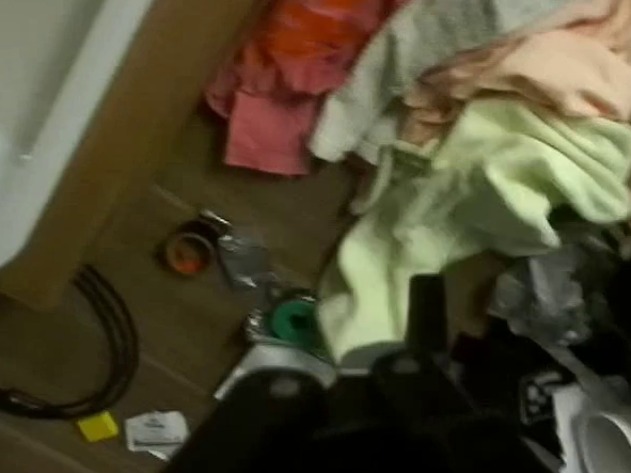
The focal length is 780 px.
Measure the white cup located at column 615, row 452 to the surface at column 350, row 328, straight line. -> Roughly 26.4 centimetres in a straight line.
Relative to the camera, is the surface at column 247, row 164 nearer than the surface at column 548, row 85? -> No
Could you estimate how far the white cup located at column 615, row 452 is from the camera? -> It's about 68.2 centimetres away.
